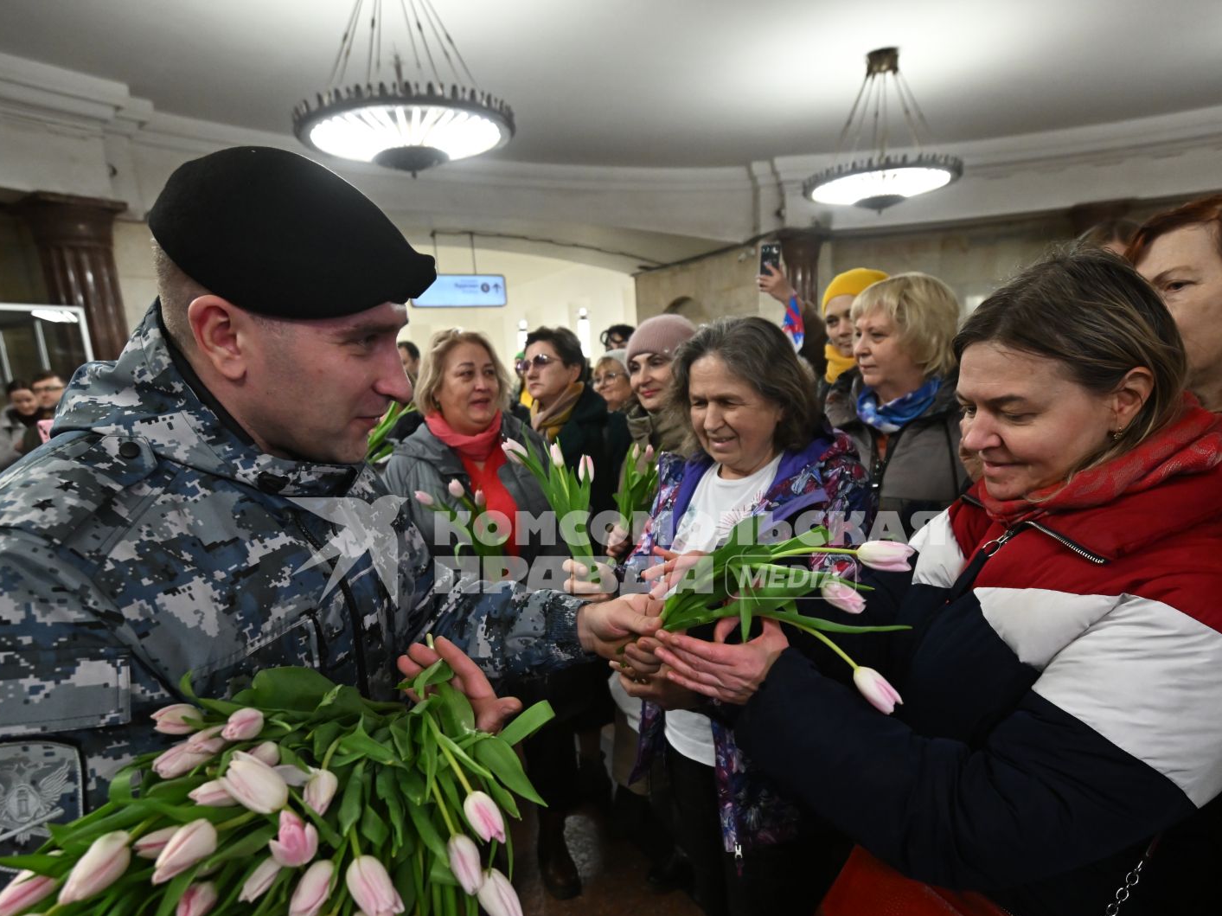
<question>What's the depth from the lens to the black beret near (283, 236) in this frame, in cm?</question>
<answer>79.9 centimetres</answer>
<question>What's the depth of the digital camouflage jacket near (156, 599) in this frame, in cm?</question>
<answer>77.6 centimetres</answer>
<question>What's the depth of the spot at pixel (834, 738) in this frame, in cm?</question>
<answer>89.5 centimetres</answer>
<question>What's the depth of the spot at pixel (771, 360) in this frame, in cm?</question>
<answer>146.5 centimetres</answer>
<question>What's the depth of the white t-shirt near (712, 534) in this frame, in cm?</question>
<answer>146.5 centimetres</answer>
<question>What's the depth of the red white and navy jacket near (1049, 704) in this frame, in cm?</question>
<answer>81.2 centimetres</answer>
